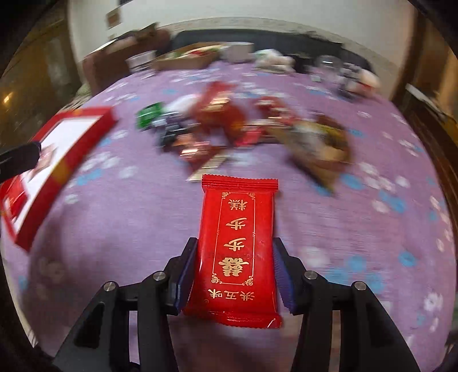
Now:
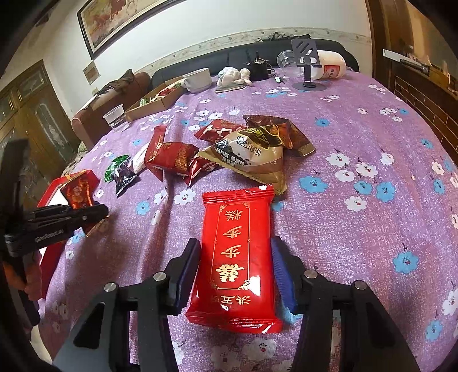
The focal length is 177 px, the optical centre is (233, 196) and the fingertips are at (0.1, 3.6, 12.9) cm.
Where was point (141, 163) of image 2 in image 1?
[184, 112]
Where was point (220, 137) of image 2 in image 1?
[275, 115]
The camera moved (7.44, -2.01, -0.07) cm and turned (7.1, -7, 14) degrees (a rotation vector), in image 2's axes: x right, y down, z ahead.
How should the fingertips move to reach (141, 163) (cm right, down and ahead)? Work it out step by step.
Same point in image 1: (184, 112)
Lens distortion: too large to triangulate
Depth by eye ≈ 23.7 cm
Right of the camera ≈ -13.9 cm
Down from the camera ≈ -5.1 cm
Offset = (right, down, depth) − fingertips = (-13.9, -5.1, 23.7) − (0.1, 3.6, 12.9) = (-14.0, -8.7, 10.8) cm
Would the fingertips close on that exact spot? no
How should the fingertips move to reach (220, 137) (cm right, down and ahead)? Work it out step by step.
Same point in image 1: (275, 115)
Lens distortion: small
With the camera's turn undone = (275, 115) rotated by (-7.1, 7, -14) degrees = (278, 128)
Parallax in x = 278 − 220 = 58 px
Pixels from centre = 278 − 233 = 45 px
Depth = (focal length × move right − pixels from centre × move ahead) / parallax = (177 × 7.44 − 45 × (-0.07)) / 58 = (1316.88 − (-3.15)) / 58 = 1320.03 / 58 = 22.8 cm
Right of the camera ≈ -1.7 cm
Down from the camera ≈ -8.0 cm
Offset = (right, down, depth) − fingertips = (-1.7, -8.0, 22.8) − (0.1, 3.6, 12.9) = (-1.8, -11.6, 9.9) cm
Would the fingertips close on that exact spot? no
